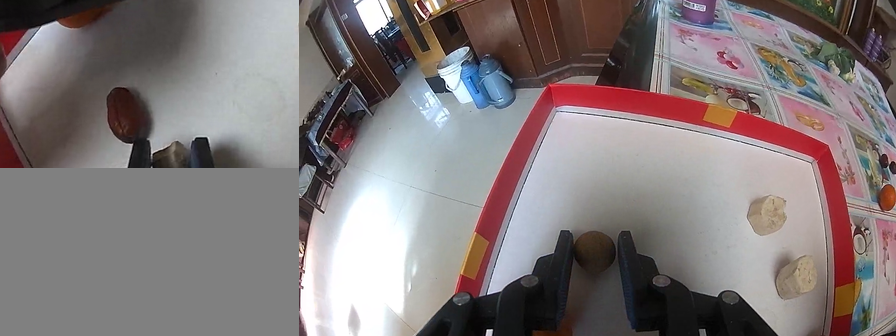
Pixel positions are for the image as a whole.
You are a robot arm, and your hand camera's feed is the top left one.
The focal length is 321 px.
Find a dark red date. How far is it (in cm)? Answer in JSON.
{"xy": [126, 114], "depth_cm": 14.4}
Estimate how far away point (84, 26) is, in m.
0.210
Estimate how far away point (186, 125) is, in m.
0.144
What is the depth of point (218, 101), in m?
0.143
